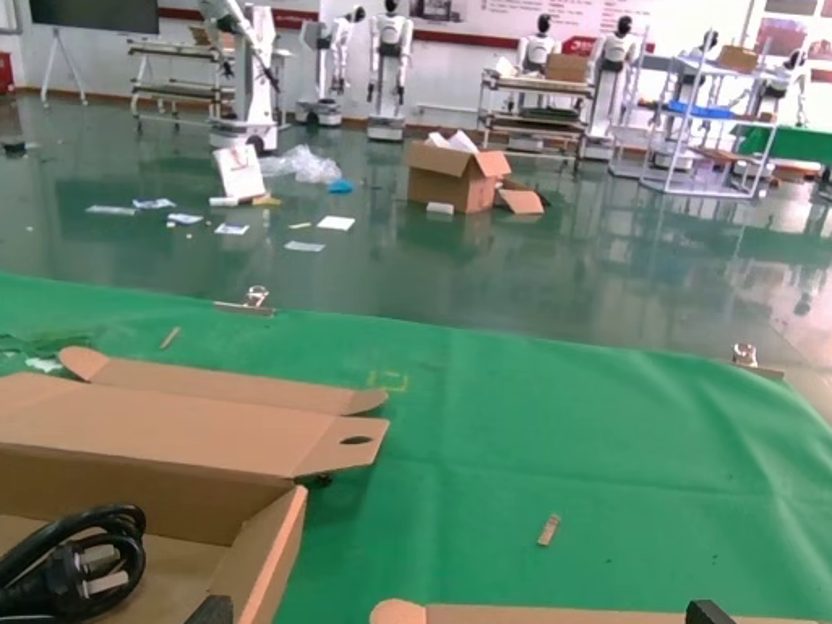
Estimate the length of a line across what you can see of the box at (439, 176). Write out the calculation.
True span ~ 59.5 cm
Opposite edges: (408, 173), (497, 183)
Span in the image = sqrt((497 - 408)**2 + (183 - 173)**2) = 90 px
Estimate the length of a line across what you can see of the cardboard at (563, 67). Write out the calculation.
True span ~ 34.6 cm
Opposite edges: (547, 66), (587, 70)
Span in the image = sqrt((587 - 547)**2 + (70 - 66)**2) = 40 px
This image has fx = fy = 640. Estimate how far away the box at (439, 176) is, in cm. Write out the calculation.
Distance = focal length * true span / span in the image = 640 * 59.5 / 90 = 423.1 cm
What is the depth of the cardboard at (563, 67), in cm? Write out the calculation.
Distance = focal length * true span / span in the image = 640 * 34.6 / 40 = 553.6 cm
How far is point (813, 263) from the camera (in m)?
3.960
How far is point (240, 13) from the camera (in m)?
4.790
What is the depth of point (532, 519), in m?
0.459
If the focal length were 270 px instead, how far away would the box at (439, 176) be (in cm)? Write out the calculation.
Distance = focal length * true span / span in the image = 270 * 59.5 / 90 = 178.5 cm
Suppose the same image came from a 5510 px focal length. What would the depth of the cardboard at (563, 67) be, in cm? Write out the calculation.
Distance = focal length * true span / span in the image = 5510 * 34.6 / 40 = 4766.1 cm
